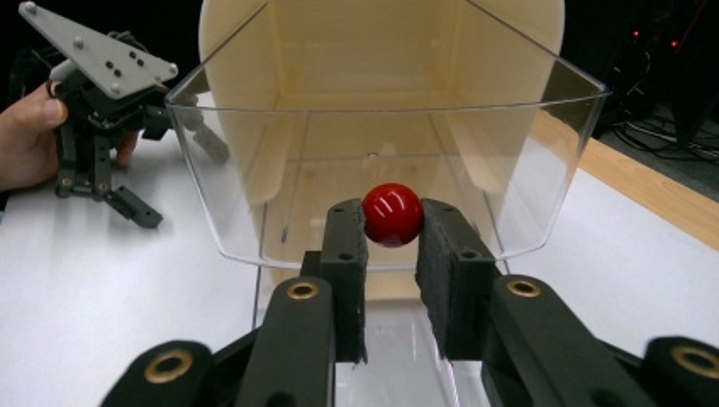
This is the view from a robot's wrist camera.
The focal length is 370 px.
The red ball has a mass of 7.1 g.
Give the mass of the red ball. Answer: 7.1 g
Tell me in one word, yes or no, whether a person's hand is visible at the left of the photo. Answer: Yes
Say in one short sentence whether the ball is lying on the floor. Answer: No, it is between the gripper's jaws.
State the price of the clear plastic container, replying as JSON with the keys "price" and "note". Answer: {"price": null, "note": "The price can't be told from the photo."}
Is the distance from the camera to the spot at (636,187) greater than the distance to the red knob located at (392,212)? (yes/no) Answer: Yes.
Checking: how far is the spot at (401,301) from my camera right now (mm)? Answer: 253
